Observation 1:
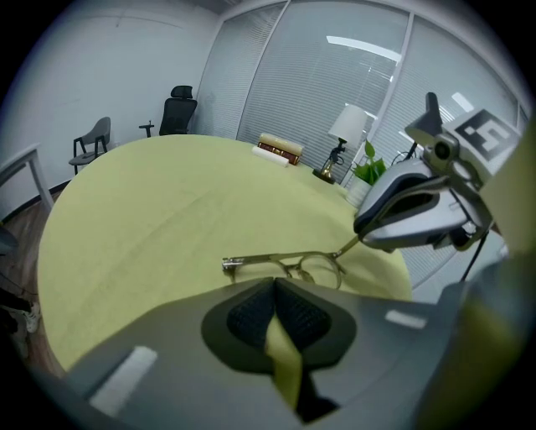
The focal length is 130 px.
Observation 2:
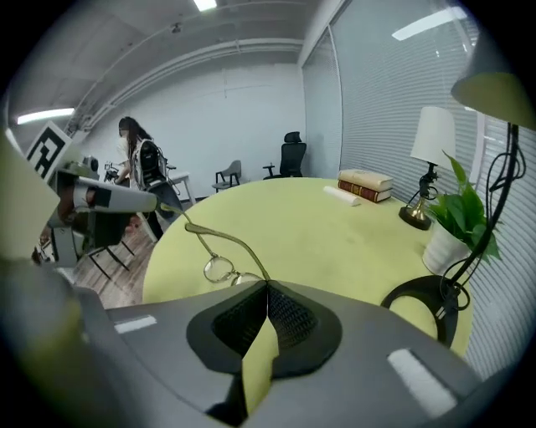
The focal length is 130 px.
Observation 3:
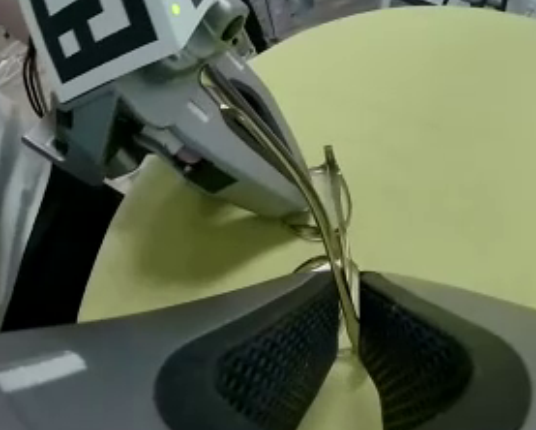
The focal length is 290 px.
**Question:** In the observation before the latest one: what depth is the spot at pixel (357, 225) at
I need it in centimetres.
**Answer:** about 30.8 centimetres

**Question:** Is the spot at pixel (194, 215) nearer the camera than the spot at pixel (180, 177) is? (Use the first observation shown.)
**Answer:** yes

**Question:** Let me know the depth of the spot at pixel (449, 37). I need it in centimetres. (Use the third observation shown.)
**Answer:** about 31.9 centimetres

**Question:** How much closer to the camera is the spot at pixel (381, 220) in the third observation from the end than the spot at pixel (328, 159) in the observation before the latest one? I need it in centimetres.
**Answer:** 127.9 centimetres

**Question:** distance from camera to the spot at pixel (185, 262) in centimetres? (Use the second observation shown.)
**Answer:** about 24.0 centimetres

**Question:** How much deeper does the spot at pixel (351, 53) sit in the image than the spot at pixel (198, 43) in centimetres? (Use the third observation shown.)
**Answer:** about 19.4 centimetres

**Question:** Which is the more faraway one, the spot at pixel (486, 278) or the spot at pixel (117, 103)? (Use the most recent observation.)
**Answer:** the spot at pixel (486, 278)

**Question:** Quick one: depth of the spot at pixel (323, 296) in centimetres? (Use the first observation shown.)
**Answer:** about 6.7 centimetres

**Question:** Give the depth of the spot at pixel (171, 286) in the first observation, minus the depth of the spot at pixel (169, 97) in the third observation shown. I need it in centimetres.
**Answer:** -3.8 centimetres

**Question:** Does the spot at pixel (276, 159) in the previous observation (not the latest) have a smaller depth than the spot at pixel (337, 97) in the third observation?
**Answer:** no

